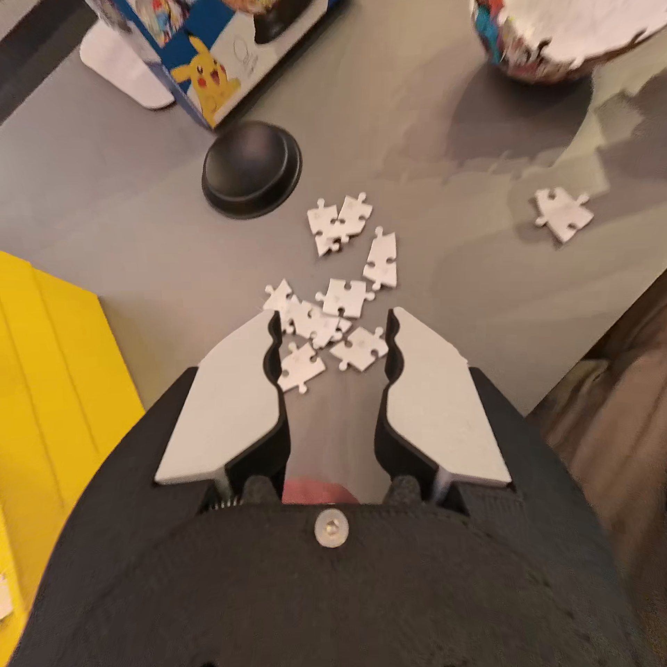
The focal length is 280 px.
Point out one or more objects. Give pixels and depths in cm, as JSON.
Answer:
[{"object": "blue puzzle box", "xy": [202, 54], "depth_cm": 20.9}, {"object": "black round stand", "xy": [250, 169], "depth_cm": 22.7}]

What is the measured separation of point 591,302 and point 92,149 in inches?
17.75

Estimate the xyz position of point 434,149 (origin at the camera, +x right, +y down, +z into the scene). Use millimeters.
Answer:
(77, -141, 214)

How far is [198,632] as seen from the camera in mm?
38

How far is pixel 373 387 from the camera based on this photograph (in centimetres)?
19.0

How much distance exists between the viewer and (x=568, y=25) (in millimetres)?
207

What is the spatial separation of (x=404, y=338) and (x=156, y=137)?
321 millimetres

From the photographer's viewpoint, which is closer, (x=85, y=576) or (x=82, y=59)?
(x=85, y=576)

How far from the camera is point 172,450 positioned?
65mm

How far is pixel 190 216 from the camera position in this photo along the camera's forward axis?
9.65 inches

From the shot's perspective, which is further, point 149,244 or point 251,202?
point 149,244

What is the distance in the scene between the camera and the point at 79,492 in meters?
0.139

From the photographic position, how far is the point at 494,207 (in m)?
0.198

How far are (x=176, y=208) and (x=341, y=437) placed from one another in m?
0.240

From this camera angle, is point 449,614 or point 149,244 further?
point 149,244

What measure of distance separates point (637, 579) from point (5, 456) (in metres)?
0.308

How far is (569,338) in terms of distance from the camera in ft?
0.569

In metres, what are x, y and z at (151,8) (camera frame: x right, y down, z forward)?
(-0.119, -0.212, 0.182)
